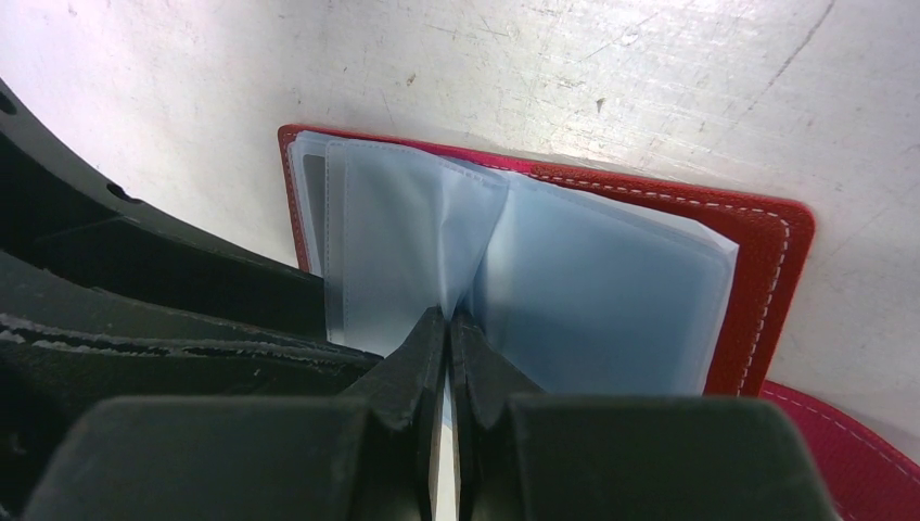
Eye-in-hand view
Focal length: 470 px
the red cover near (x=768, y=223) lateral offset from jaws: right by 6.5 cm
